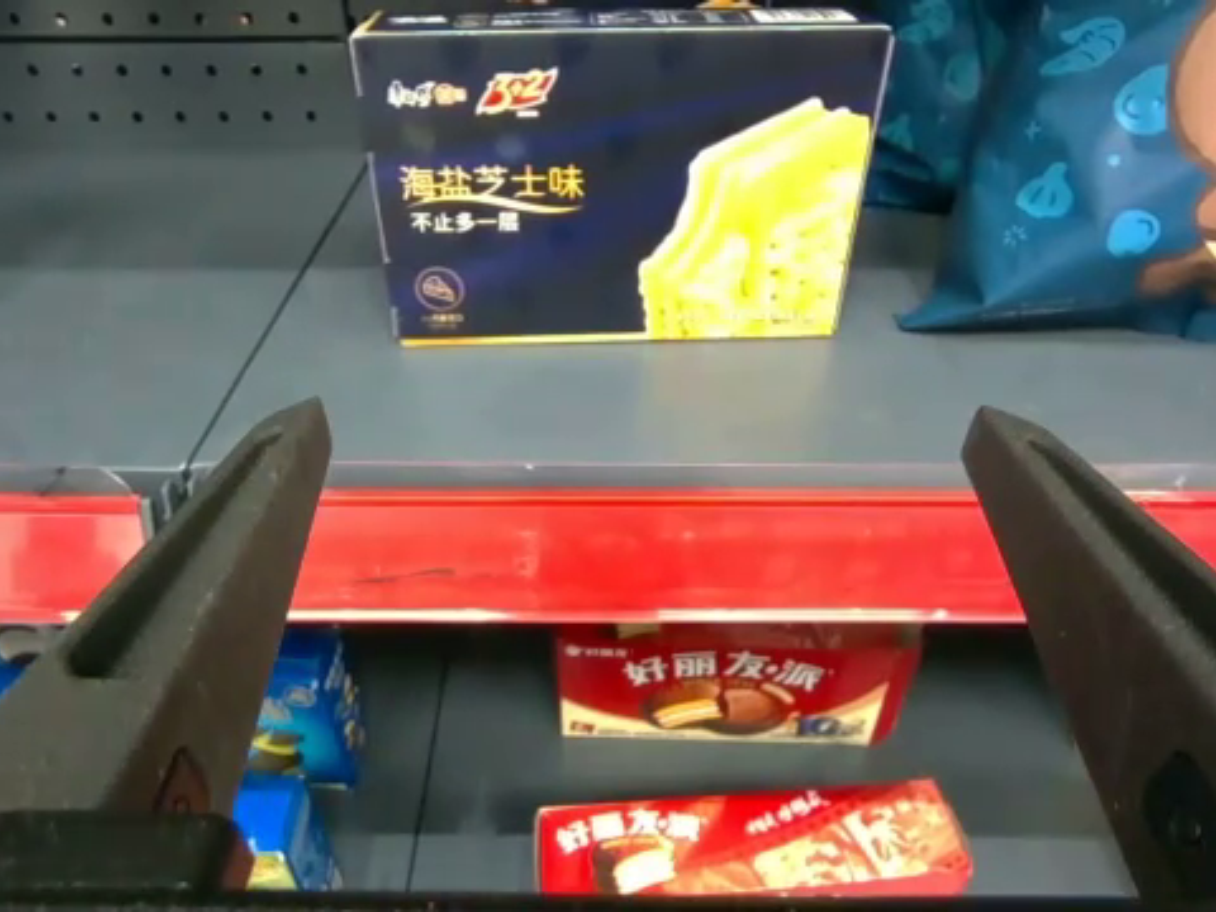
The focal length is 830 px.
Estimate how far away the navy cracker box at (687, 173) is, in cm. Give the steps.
Physical size ≈ 16.4 cm
Opposite edges: (370, 179), (864, 170)
Apparent size = sqrt((864 - 370)^2 + (179 - 170)^2) = 494 px
Distance = focal length * physical size / apparent size = 830 * 16.4 / 494 = 27.6 cm
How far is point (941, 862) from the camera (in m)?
0.460
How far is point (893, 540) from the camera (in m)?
0.245
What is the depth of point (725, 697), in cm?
61.5
